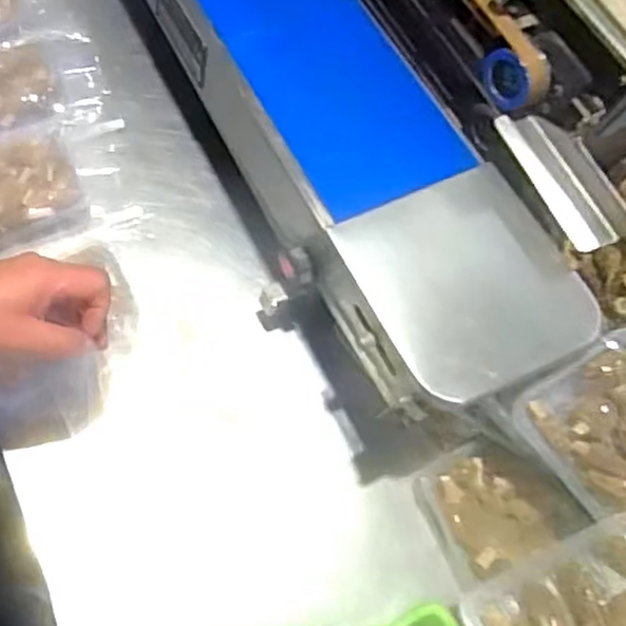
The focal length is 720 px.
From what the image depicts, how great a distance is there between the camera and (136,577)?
62.5 centimetres

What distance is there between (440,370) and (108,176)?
1.270 feet

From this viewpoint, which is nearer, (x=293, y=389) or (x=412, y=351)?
(x=412, y=351)

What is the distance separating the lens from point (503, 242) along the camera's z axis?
1.960 ft

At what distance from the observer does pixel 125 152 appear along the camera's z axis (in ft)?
2.47

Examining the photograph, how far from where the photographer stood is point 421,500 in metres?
0.69

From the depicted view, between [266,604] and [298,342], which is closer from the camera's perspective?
[266,604]

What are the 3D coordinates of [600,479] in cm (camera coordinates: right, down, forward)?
(20.5, 12.0, 63.0)

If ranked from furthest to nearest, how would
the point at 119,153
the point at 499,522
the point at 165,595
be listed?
the point at 119,153 → the point at 499,522 → the point at 165,595

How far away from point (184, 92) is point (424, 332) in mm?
450

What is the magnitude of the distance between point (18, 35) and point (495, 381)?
592 millimetres

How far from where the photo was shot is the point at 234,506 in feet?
2.20

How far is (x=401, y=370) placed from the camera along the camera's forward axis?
0.57 metres

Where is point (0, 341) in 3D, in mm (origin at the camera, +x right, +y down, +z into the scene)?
(-208, 20, 450)

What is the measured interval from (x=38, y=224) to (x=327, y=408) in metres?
0.33

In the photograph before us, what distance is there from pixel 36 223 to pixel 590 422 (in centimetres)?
50.0

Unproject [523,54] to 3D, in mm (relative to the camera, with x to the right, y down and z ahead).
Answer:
(158, -207, 602)

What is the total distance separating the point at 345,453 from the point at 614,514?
0.20 meters

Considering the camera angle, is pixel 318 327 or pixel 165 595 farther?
pixel 318 327

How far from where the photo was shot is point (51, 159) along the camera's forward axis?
690 millimetres

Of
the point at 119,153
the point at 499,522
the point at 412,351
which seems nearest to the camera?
the point at 412,351

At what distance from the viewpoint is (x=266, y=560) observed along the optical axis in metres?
0.65

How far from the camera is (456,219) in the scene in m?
0.60
